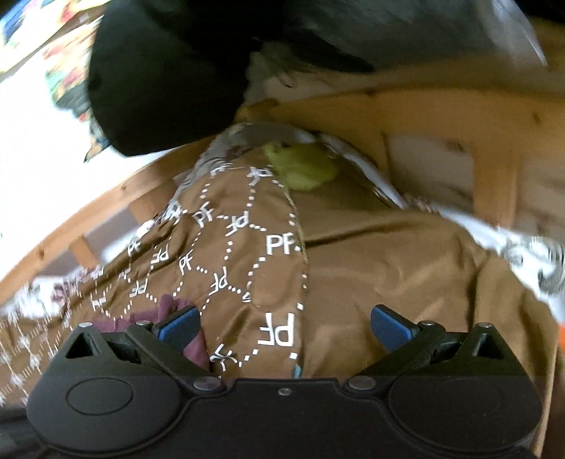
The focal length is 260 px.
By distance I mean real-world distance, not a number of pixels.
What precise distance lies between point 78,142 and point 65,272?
12.59 inches

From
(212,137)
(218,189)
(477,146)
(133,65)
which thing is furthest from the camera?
(212,137)

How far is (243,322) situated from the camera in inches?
8.62

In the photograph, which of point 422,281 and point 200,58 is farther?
point 200,58

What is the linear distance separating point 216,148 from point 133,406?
1.454 feet

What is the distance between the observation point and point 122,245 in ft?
1.776

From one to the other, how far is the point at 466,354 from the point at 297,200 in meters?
0.265

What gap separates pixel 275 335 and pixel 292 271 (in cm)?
6.4

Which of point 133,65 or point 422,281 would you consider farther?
point 133,65

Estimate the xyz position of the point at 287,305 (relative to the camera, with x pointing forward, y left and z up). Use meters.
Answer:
(0.196, -0.001, -0.047)

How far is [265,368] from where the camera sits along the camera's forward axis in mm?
177

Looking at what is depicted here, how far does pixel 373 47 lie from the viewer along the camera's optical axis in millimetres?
159

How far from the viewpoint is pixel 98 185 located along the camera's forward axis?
50.5cm

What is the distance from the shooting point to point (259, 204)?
11.94 inches

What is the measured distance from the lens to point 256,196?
308mm

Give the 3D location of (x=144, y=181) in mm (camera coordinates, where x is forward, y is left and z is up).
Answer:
(500, 305, 135)

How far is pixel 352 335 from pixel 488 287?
0.331 ft

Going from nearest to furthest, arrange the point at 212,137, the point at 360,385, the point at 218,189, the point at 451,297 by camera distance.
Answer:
the point at 360,385, the point at 451,297, the point at 218,189, the point at 212,137

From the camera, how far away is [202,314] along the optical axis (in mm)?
289

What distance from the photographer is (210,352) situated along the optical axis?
241 mm

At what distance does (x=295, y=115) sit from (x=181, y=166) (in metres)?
0.264

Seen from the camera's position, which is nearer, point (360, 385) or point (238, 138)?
point (360, 385)

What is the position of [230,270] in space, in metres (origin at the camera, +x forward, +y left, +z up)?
(0.291, 0.062, -0.030)
